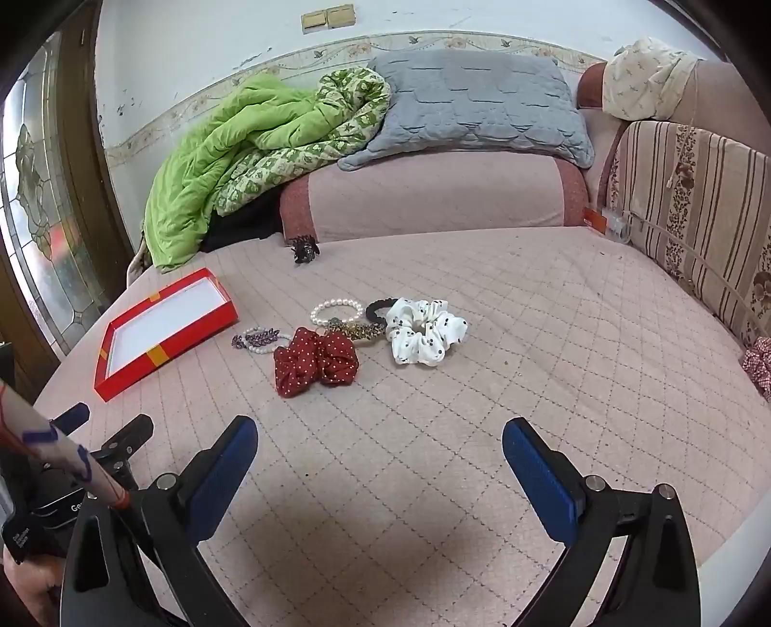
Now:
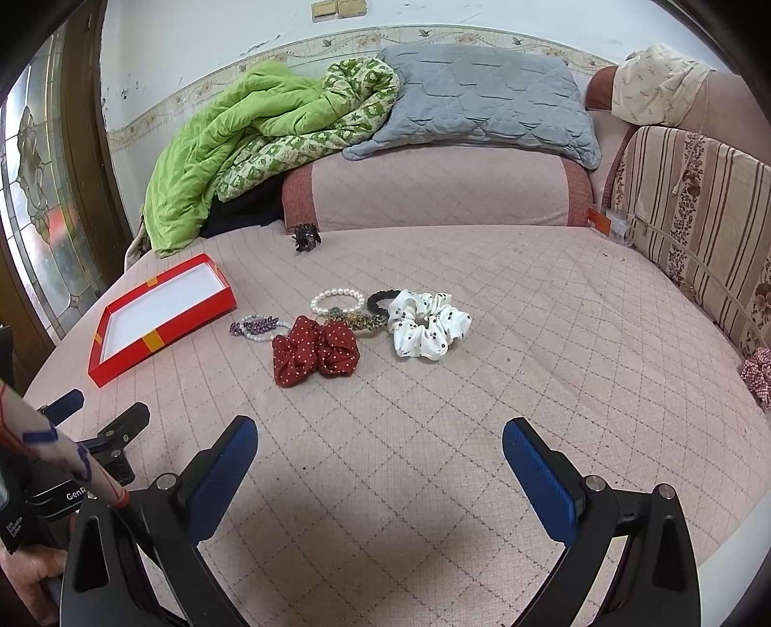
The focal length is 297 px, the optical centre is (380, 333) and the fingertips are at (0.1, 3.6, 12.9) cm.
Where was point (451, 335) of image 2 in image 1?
[448, 341]
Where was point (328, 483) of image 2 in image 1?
[330, 488]
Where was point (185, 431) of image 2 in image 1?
[191, 442]
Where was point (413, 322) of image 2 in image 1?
[410, 329]
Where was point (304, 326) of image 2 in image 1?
[304, 337]
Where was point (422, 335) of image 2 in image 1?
[419, 342]
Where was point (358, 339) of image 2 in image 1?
[357, 348]
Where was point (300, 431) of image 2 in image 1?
[302, 439]
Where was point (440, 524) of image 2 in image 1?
[441, 526]
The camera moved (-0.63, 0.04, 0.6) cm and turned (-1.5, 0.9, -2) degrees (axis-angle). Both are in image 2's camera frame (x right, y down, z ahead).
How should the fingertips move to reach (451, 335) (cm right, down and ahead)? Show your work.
Match in image 1: (448, 341)
Lens distortion: small
Corrected for the turn = (448, 341) rotated by (1.5, -0.9, 2) degrees = (443, 335)
Disparity in x = 443 - 451 = -8 px, too small to triangulate
Estimated depth ≈ 27.9 cm
Right of the camera = (x - centre x) · depth / focal length = (451 - 380) · 27.9 / 297 = 6.7 cm
Down from the camera = (y - centre y) · depth / focal length = (335 - 333) · 27.9 / 297 = 0.2 cm
Offset = (right, down, depth) - fingertips = (6.7, 0.2, 27.9) - (0.1, 3.6, 12.9) = (6.6, -3.4, 15.0) cm
If I closed now, would that point be between the fingertips? no
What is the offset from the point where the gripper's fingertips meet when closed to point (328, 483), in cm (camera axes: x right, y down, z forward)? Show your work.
Match in image 1: (330, 488)
Lens distortion: too large to triangulate
Estimated depth ≈ 19.5 cm
Right of the camera ≈ -3.8 cm
Down from the camera ≈ 10.9 cm
Offset = (right, down, depth) - fingertips = (-3.8, 10.9, 19.5) - (0.1, 3.6, 12.9) = (-3.9, 7.3, 6.6) cm
If I closed now, would that point be between the fingertips? no
